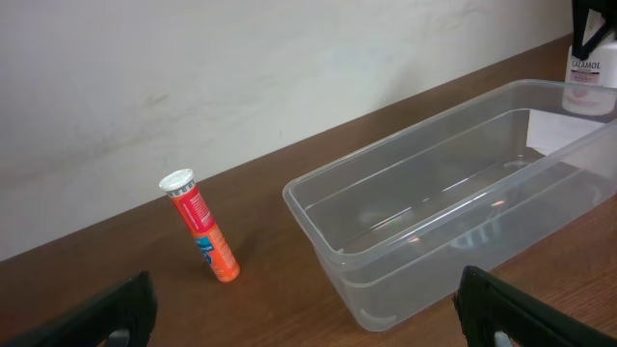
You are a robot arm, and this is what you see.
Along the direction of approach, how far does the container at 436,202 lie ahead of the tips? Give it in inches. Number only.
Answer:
9.8
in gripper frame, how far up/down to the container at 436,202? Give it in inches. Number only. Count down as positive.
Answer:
4.8
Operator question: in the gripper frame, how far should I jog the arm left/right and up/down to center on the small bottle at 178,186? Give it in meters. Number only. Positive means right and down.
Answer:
(-0.121, 0.066)
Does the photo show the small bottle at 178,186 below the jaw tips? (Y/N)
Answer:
N
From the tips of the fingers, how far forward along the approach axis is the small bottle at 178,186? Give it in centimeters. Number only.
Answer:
18.5
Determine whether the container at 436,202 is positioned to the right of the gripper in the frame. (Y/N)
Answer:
Y
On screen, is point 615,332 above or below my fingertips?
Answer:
below
